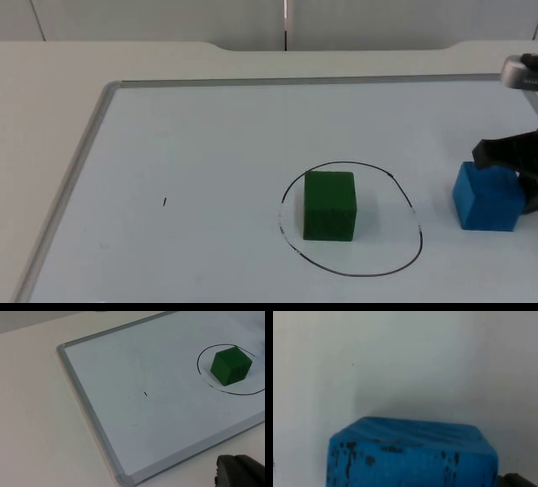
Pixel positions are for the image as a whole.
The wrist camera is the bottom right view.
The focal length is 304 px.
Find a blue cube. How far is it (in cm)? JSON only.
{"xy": [410, 476], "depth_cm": 9.1}
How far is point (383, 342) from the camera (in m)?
0.137
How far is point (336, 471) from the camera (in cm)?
9.6
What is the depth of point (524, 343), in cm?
12.7
